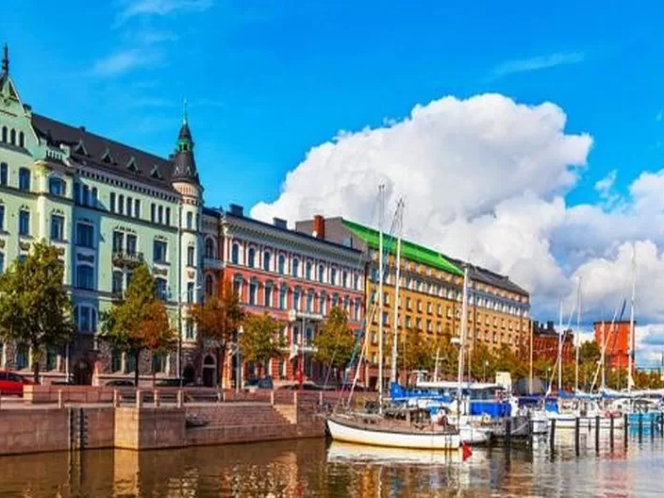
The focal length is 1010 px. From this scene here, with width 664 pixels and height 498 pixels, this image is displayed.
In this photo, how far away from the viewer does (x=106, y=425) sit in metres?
55.1

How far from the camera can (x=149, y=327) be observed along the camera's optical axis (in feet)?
258

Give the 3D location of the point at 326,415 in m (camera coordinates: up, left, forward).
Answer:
(-11.59, 0.36, 70.01)

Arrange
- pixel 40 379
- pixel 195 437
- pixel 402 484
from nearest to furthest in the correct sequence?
pixel 402 484, pixel 195 437, pixel 40 379

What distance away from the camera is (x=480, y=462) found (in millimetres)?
59086

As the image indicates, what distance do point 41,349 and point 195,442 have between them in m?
18.2

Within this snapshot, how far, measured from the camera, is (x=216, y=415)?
206 feet

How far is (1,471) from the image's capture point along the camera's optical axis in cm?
4462

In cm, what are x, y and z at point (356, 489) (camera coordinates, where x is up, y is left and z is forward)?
(-1071, -111, 4488)

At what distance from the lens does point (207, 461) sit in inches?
2074

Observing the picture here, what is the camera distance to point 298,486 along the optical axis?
45.1m

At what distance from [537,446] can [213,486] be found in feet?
119

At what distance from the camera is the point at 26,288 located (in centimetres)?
6836

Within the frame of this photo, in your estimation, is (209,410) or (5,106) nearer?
(209,410)

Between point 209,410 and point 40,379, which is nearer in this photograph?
point 209,410

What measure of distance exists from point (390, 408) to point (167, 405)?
55.4 feet

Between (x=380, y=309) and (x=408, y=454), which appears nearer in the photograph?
(x=408, y=454)

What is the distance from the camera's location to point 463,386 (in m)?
80.1

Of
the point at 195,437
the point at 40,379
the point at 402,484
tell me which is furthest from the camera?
the point at 40,379

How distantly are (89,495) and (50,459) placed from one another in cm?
1118

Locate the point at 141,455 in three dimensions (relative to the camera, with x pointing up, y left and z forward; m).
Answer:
(-11.03, 10.17, 53.60)

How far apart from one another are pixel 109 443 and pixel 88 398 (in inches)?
128

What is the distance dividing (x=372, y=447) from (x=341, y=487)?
1924cm
